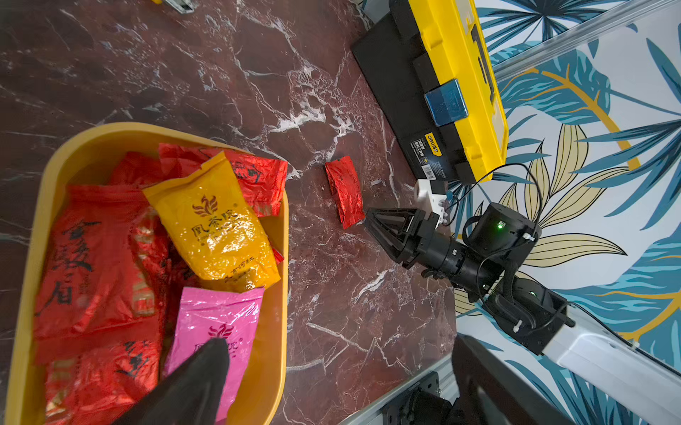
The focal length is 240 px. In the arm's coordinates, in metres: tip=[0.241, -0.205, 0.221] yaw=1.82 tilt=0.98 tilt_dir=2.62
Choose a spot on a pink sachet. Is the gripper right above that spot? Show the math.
Pink sachet: pixel (216, 320)
Where the gripper would land: (227, 306)
Gap right in the image ~ -0.005 m
Gap up in the image ~ -0.008 m
Image right, in the arm's axes = (cos(yaw), sin(yaw)) = (cos(1.82), sin(1.82)) = (-0.247, 0.969)
Image up, in the arm's axes = (-sin(yaw), cos(yaw)) = (-0.969, -0.247)
Move = gap right * image right + gap up * image up = -0.005 * (-0.247, 0.969) + (-0.008) * (-0.969, -0.247) = (0.009, -0.003) m
New position = tip + move = (0.241, -0.205) + (0.009, -0.003) = (0.250, -0.208) m
Distance to move = sqrt(0.009**2 + (-0.003)**2) = 0.009 m
Lined up (within 0.02 m)? 0.009 < 0.02, so yes
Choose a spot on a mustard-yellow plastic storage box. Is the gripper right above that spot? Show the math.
Mustard-yellow plastic storage box: pixel (91, 151)
Where the gripper would land: (227, 306)
Gap right in the image ~ -0.080 m
Gap up in the image ~ 0.101 m
Image right, in the arm's axes = (cos(yaw), sin(yaw)) = (cos(1.82), sin(1.82)) = (-0.247, 0.969)
Image up, in the arm's axes = (-sin(yaw), cos(yaw)) = (-0.969, -0.247)
Move = gap right * image right + gap up * image up = -0.080 * (-0.247, 0.969) + 0.101 * (-0.969, -0.247) = (-0.078, -0.102) m
New position = tip + move = (0.241, -0.205) + (-0.078, -0.102) = (0.163, -0.307) m
Distance to move = sqrt((-0.078)**2 + (-0.102)**2) = 0.128 m
Lined up (within 0.02 m)? 0.128 >= 0.02, so no
